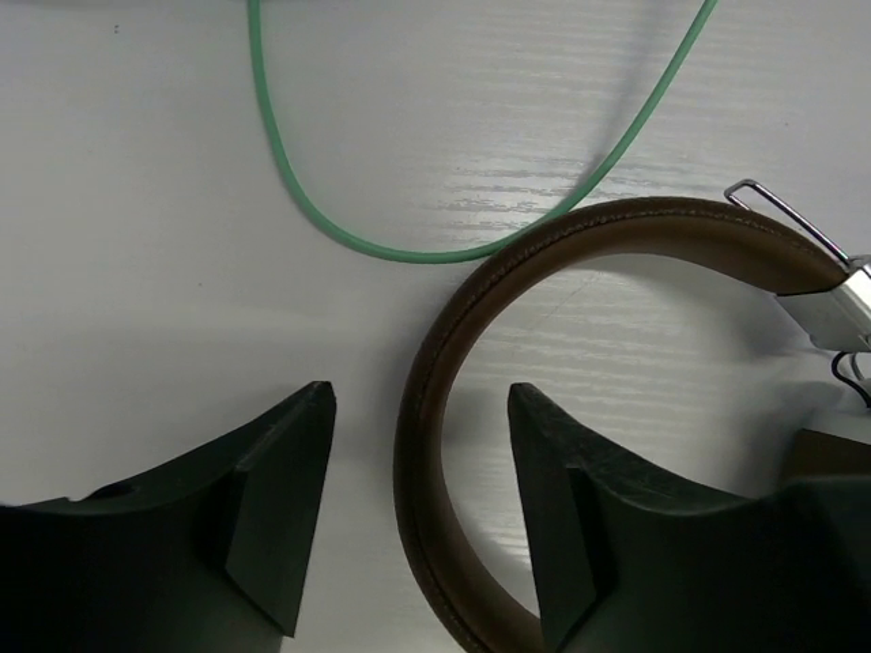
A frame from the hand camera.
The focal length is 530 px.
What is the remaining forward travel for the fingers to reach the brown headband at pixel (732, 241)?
1.0 inches
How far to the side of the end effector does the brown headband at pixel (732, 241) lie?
Right 3.3 inches
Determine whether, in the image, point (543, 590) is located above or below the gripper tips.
Below
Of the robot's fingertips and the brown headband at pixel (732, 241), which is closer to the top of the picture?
The brown headband at pixel (732, 241)
